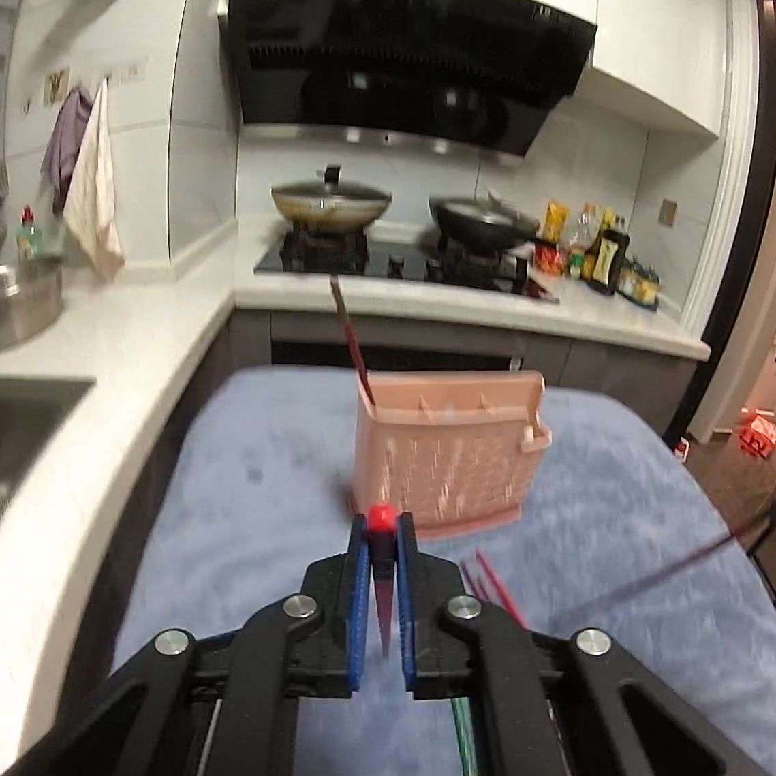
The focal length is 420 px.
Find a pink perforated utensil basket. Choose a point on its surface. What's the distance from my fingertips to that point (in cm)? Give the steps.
Where the fingertips would meet: at (381, 525), depth: about 13.1 cm
Pink perforated utensil basket: at (452, 448), depth: about 34.8 cm
Forward = object depth - fingertip depth = 34.8 - 13.1 = 21.7 cm
Right of the fingertips: about 5.9 cm
Down from the fingertips: about -0.7 cm
Straight-line distance = sqrt(forward^2 + right^2 + down^2) = sqrt(21.7^2 + 5.9^2 + (-0.7)^2) = 22.5 cm
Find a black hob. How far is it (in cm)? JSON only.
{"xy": [304, 251], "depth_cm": 101.8}
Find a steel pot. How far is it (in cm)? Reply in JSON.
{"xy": [323, 205], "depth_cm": 90.2}
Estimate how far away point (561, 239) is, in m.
1.336
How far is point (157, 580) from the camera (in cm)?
32.7
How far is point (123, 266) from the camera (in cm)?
73.9
